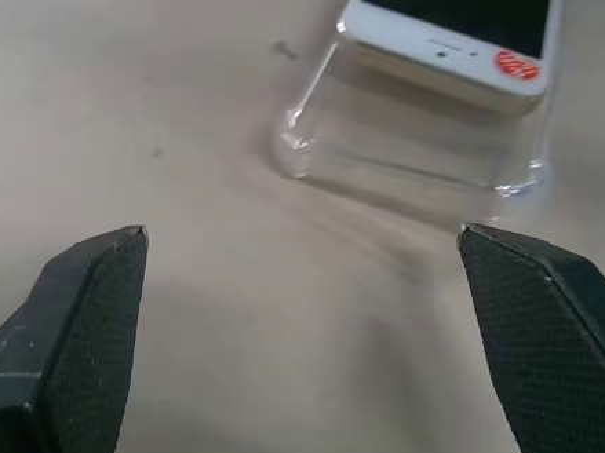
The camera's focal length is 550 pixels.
1. ok so point <505, 377> and point <401, 269>, which one is further away from the camera in this shot
point <401, 269>
2. Point <505, 377> and point <243, 399>: distance?
approximately 4.4 centimeters
3. If you stretched a string from point <343, 54> straight to point <401, 269>, how long would it be?
approximately 6.1 centimeters
